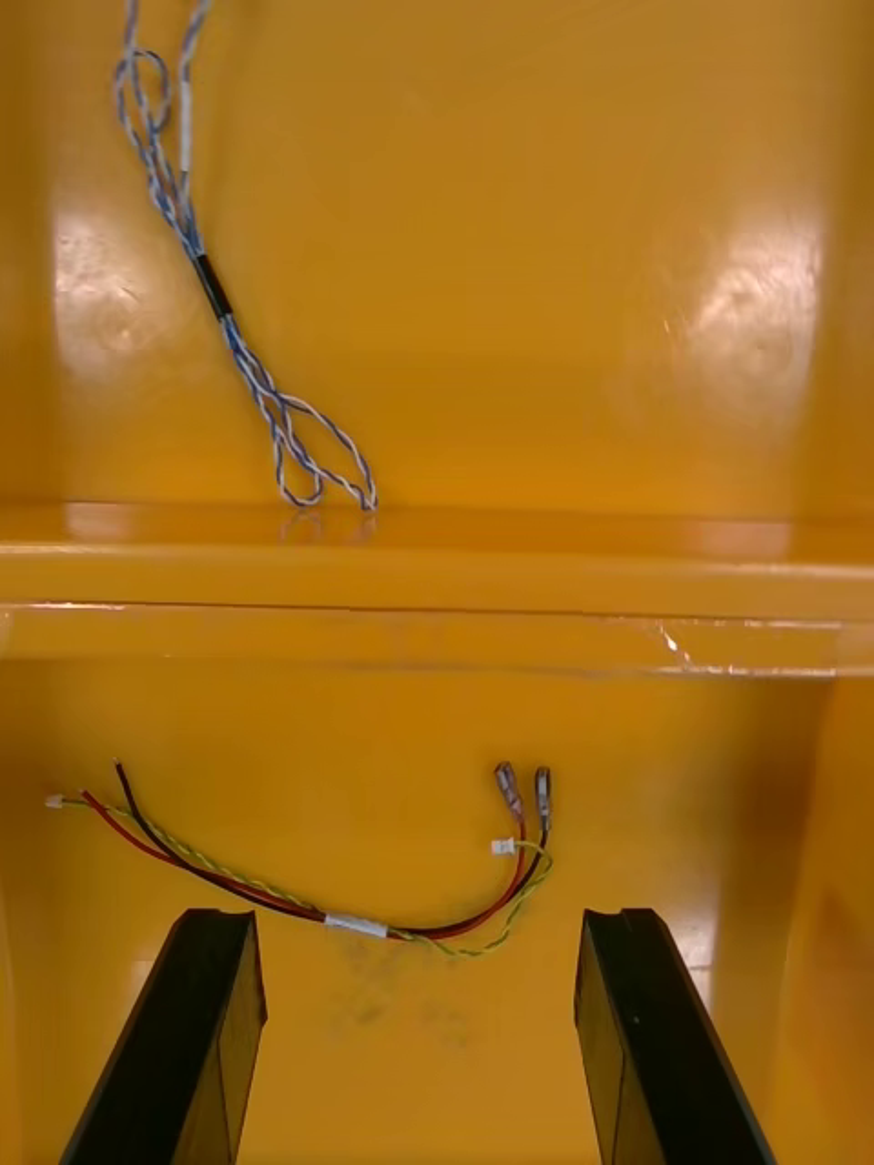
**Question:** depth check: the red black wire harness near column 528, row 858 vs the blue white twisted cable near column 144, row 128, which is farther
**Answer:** red black wire harness

